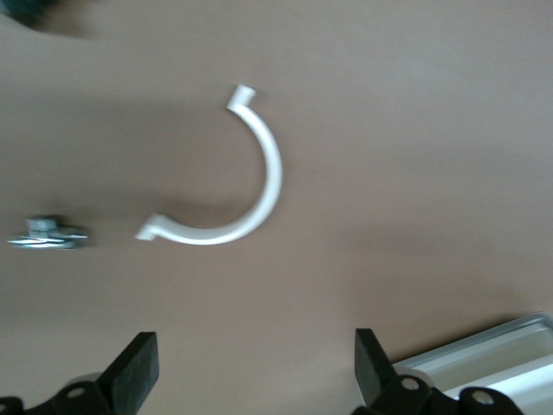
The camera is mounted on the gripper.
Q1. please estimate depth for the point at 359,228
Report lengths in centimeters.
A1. about 40.1 cm

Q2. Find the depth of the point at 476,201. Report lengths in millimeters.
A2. about 400 mm

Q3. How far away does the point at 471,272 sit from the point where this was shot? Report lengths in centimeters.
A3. about 43.9 cm

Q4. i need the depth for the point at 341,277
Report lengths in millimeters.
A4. about 425 mm

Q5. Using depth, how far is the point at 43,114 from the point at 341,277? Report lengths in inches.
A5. about 14.6 in

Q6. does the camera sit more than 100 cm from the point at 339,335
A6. nope

